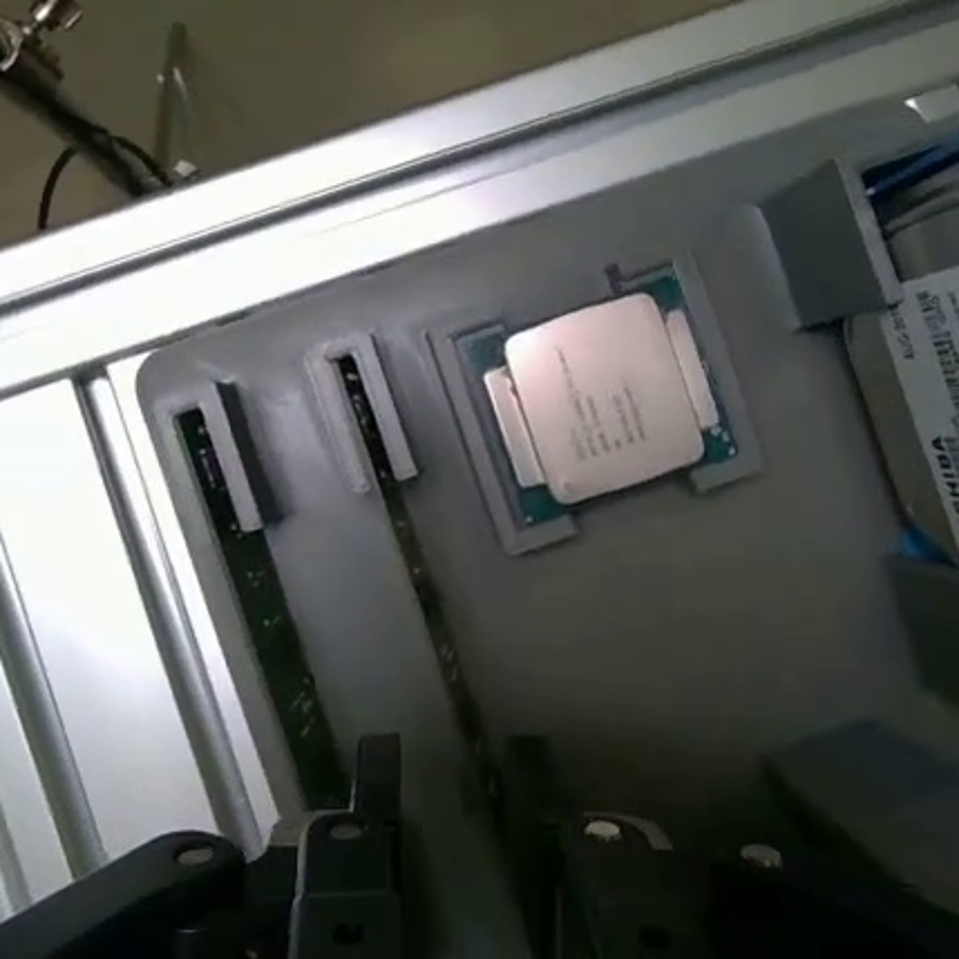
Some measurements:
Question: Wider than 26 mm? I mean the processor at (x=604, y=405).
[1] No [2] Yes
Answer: [2]

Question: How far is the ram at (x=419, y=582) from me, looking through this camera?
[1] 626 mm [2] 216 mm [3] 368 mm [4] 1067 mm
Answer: [2]

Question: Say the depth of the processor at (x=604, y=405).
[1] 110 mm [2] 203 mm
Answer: [2]

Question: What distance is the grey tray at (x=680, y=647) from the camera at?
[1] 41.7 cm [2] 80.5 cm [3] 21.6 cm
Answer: [3]

